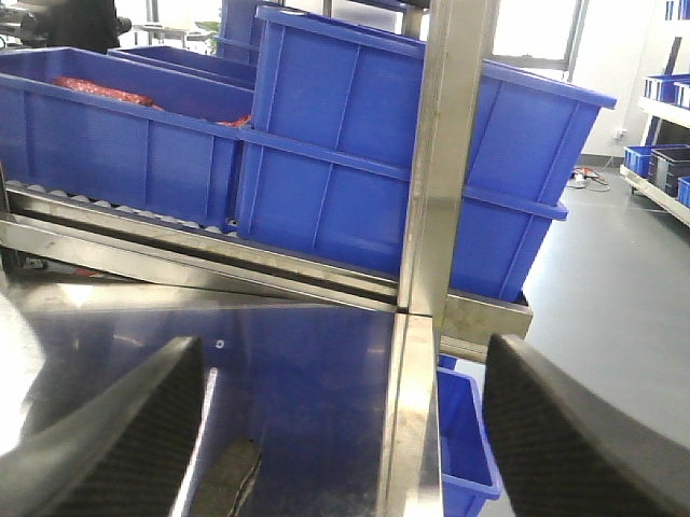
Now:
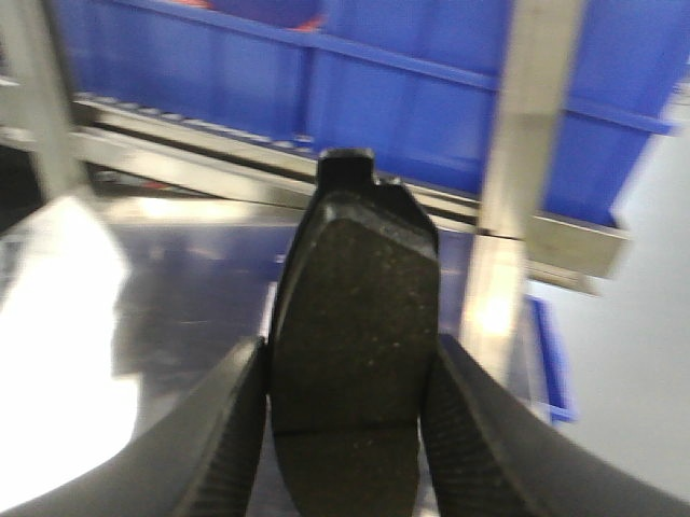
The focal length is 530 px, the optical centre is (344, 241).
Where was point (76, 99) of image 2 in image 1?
[7, 187]
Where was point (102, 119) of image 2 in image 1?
[31, 206]
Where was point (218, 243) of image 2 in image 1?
[140, 329]
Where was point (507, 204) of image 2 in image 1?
[421, 283]
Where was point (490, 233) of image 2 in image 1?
[406, 311]
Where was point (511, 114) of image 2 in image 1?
[422, 203]
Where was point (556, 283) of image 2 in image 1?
[477, 360]
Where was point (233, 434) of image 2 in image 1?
on the gripper
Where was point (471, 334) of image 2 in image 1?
[388, 412]
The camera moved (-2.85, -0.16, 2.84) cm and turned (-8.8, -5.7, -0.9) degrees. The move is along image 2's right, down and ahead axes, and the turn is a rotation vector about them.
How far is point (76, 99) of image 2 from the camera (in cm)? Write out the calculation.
Match in image 1: (7, 187)
Lens distortion: small
Corrected for the turn = (7, 187) rotated by (8.8, 5.7, 0.9) degrees = (70, 103)
Shift in x = 70 - 76 = -6 px, too small to triangulate
Estimated depth: about 74.3 cm
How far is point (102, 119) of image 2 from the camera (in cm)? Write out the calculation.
Match in image 1: (31, 206)
Lens distortion: small
Corrected for the turn = (31, 206) rotated by (8.8, 5.7, 0.9) degrees = (94, 122)
Shift in x = 94 - 102 = -8 px, too small to triangulate
Estimated depth: about 77.9 cm
